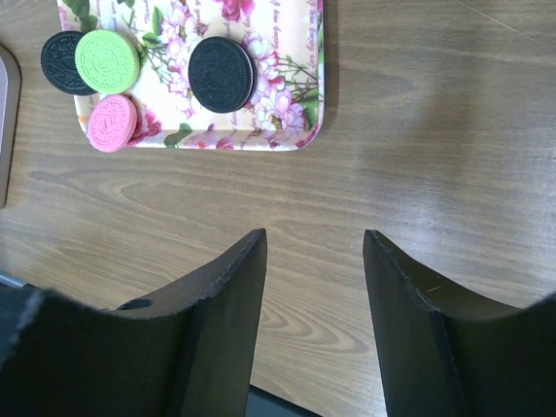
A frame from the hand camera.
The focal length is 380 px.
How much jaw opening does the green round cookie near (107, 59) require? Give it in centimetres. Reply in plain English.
The green round cookie near (107, 59) is approximately 4.6 cm in width.

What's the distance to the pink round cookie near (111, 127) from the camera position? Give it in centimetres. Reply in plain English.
The distance between the lens and the pink round cookie near (111, 127) is 28.0 cm.

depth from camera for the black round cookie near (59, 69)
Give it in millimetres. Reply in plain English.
Seen from the camera, the black round cookie near (59, 69) lies at a depth of 277 mm.

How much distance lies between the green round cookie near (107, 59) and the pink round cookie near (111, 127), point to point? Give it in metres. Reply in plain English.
The 3D distance between the green round cookie near (107, 59) and the pink round cookie near (111, 127) comes to 0.048 m.

